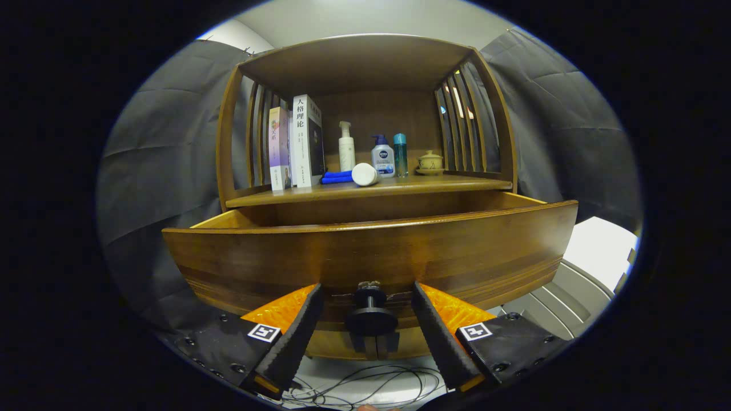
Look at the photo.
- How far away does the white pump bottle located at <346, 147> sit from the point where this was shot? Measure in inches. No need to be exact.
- 19in
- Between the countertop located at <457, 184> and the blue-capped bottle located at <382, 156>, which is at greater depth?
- The blue-capped bottle
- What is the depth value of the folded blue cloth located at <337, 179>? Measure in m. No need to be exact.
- 0.44m
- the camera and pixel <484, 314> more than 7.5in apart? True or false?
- False
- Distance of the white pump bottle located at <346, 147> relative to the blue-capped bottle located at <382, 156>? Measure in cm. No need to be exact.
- 10cm
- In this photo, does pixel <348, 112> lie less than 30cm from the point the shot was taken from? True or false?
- False
